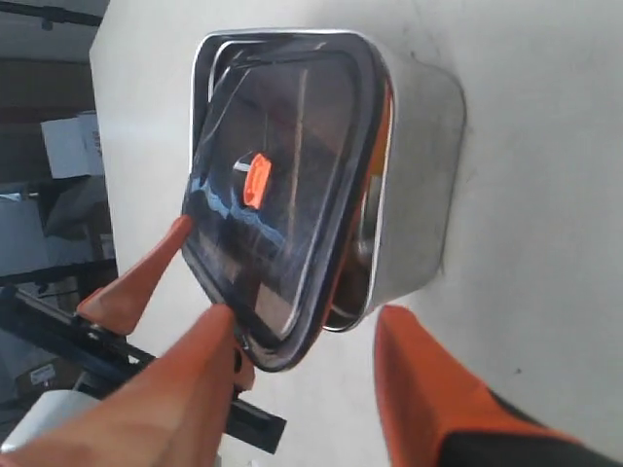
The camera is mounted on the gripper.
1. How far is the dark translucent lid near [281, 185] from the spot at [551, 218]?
~123 mm
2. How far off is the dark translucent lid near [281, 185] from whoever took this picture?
~233 mm
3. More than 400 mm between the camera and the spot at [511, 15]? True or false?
false
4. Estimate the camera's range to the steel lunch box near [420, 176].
~235 mm
